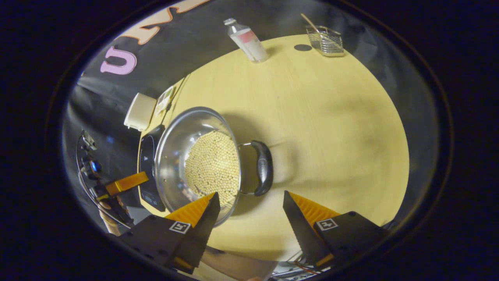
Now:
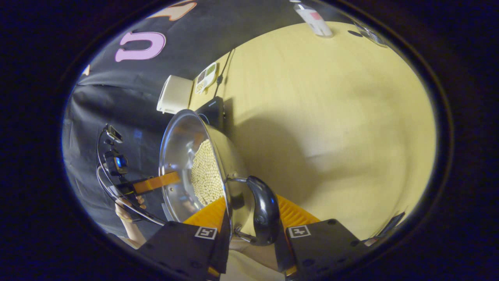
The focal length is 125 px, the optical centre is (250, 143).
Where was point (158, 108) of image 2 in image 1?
[125, 123]
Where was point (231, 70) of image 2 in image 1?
[179, 98]
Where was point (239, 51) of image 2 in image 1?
[191, 77]
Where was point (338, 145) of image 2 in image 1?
[228, 174]
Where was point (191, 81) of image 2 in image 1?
[155, 100]
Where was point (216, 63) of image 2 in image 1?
[174, 87]
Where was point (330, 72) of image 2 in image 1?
[240, 105]
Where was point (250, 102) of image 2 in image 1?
hidden
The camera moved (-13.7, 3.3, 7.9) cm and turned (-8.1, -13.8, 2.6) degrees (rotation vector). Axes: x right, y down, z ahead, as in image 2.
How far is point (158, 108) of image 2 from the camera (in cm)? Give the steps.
Match in image 1: (125, 123)
Lens distortion: too large to triangulate
Depth by eye ≈ 50.9 cm
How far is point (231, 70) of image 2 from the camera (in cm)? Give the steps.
Match in image 1: (179, 98)
Lens distortion: too large to triangulate
Depth by eye ≈ 40.0 cm
